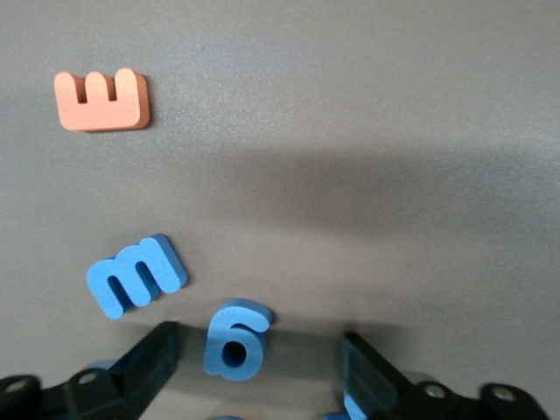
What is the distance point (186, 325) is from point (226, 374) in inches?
1.02

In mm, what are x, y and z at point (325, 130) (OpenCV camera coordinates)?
(16, -30, 124)

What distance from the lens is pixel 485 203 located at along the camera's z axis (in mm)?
124

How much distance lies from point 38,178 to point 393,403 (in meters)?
0.155

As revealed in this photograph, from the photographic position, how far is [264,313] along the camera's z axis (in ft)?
0.443

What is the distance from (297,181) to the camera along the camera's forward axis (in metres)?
0.129

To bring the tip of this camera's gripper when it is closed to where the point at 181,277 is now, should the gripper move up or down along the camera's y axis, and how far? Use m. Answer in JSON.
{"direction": "up", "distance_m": 0.037}

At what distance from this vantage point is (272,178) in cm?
12.9

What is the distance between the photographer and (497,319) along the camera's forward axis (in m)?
0.132

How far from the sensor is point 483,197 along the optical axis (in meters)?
0.124

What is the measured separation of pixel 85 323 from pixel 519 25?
20.3cm

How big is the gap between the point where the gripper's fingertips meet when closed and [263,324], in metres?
0.036

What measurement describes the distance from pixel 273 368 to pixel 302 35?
0.132 meters

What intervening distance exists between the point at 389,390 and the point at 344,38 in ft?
0.383

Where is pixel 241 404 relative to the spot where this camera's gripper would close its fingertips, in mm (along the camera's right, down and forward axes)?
(-8, 22, -16)

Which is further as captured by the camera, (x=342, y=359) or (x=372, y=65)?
(x=342, y=359)

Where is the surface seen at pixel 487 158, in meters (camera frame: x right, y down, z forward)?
(0.074, -0.020, 0.121)

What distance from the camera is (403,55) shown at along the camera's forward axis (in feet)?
0.385

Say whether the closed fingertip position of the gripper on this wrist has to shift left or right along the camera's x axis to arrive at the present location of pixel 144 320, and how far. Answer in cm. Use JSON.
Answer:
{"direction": "left", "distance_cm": 4.9}

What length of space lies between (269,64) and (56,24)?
81mm

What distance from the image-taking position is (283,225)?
132 mm

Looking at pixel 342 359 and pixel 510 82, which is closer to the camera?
pixel 510 82

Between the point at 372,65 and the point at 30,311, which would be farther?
the point at 30,311

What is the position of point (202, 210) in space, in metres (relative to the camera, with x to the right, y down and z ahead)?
(-0.032, -0.001, 0.134)

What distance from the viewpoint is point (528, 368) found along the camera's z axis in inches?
5.28
